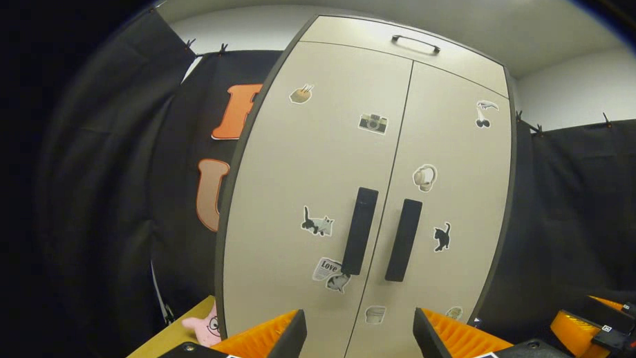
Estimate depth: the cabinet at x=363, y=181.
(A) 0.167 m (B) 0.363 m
B
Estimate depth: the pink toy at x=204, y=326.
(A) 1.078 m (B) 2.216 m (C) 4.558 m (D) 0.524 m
D
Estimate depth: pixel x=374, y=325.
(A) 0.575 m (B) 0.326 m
B
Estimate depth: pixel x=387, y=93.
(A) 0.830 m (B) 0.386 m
B
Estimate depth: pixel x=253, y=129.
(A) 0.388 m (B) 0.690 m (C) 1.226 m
A
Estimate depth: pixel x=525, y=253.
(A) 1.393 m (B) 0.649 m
B
